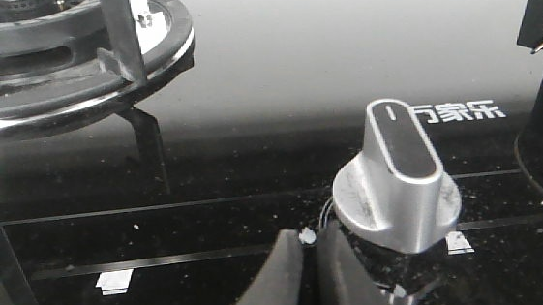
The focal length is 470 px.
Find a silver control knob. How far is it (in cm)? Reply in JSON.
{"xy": [397, 200], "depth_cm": 13.7}
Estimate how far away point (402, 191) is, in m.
0.134
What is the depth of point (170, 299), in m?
0.146
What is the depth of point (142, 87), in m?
0.253
